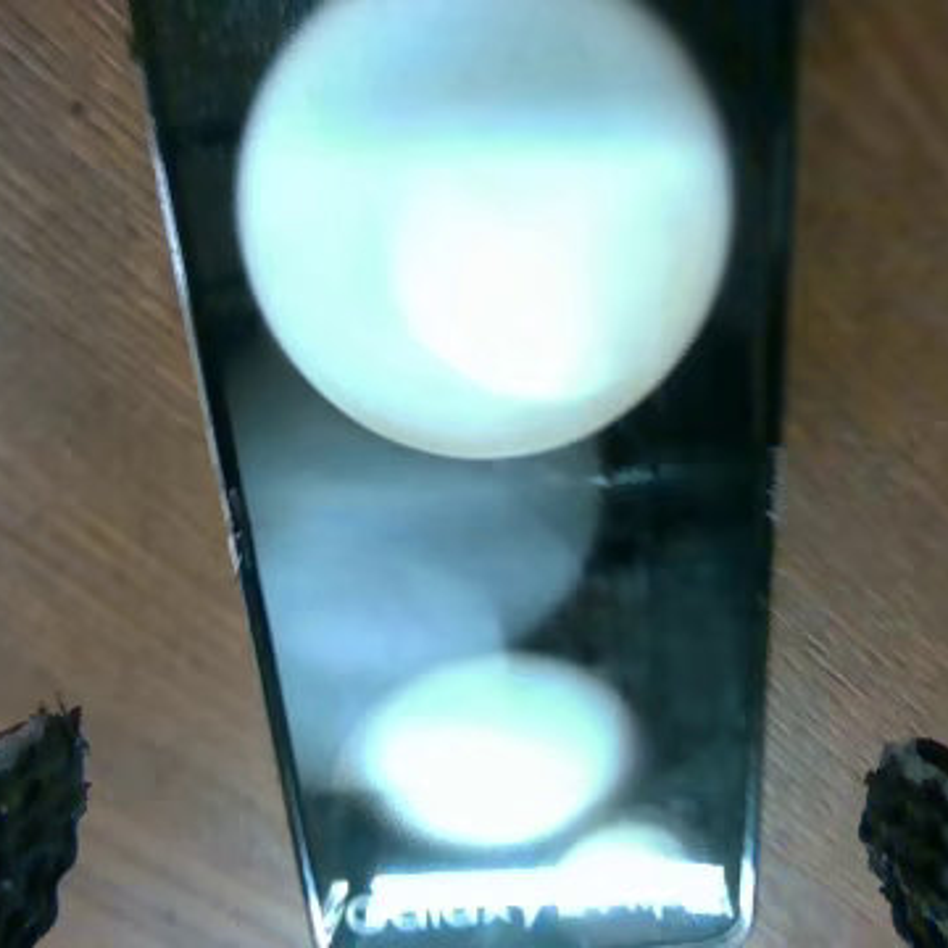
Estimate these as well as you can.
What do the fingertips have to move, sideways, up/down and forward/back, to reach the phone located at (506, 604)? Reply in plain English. Estimate: 0.3 centimeters right, 0.6 centimeters up and 2.5 centimeters forward.
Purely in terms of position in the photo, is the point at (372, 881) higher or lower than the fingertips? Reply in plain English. In the photo, the point at (372, 881) appears lower than the fingertips.
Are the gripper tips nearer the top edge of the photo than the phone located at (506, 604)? No.
